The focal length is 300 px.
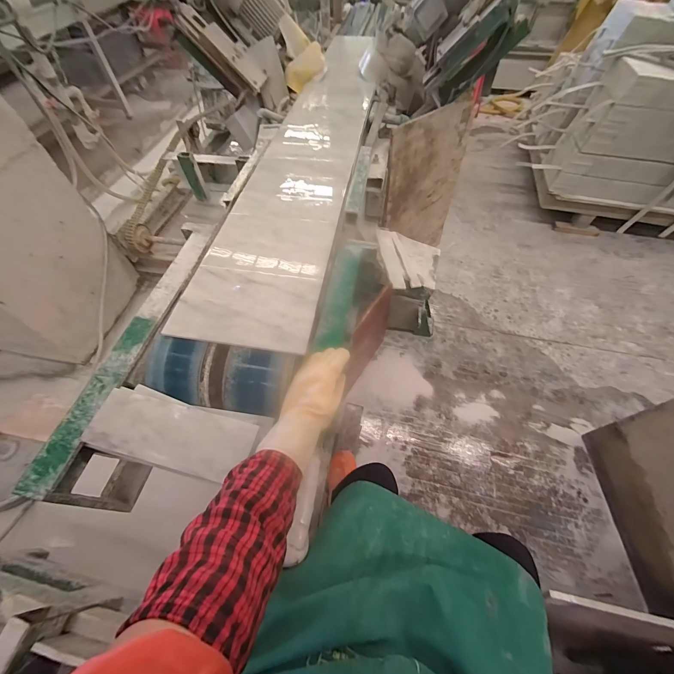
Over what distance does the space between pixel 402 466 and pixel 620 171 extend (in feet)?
6.036

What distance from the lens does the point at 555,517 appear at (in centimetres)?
105.3

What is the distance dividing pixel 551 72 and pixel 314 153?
2045 mm

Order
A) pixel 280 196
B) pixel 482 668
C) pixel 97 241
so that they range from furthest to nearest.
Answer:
pixel 97 241 > pixel 280 196 > pixel 482 668

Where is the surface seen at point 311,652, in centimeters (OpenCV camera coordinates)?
(-3.2, 38.5, 36.4)

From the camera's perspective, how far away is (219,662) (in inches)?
7.50

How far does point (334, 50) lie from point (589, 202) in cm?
160.9

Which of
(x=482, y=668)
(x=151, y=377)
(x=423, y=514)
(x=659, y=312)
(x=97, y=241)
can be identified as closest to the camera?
(x=482, y=668)

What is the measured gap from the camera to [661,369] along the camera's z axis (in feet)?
4.604

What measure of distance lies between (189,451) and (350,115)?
125.5 cm

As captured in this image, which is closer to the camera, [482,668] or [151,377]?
[482,668]

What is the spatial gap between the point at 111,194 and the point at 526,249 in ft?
9.090

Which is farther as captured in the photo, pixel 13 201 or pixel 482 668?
pixel 13 201

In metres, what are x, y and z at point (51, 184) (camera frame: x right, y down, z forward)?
(-1.084, -0.578, 1.134)

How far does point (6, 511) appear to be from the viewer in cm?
104.2

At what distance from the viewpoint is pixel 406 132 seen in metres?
1.095

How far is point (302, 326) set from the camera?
0.632m

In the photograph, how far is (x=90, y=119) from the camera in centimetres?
171.2

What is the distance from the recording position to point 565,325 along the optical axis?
148.8 centimetres

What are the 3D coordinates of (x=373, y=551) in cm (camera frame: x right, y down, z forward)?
(6.0, 34.8, 48.5)

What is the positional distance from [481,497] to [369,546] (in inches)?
32.20

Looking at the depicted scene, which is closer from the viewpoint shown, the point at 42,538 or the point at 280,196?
the point at 280,196

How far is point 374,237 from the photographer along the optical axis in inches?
48.89
